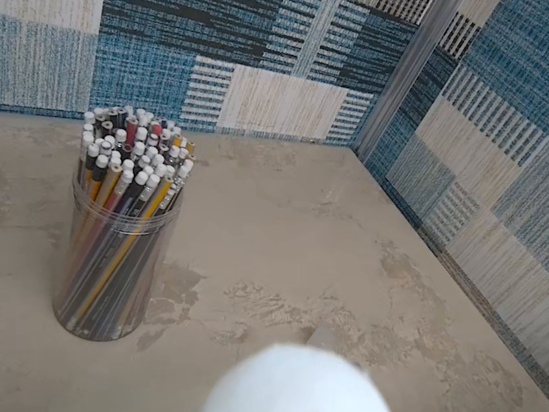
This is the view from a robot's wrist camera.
Query: How far is the spot at [124, 368] from where the picture was taken? Tell me briefly.
Result: The spot at [124, 368] is at a depth of 0.390m.
Query: The spot at [449, 203] nearer to the lens than the spot at [429, 374]?
Result: No
Query: What depth would a depth sensor at the camera report for the spot at [451, 202]? Tell me briefly.
Result: Measured from the camera, the spot at [451, 202] is 0.804m away.
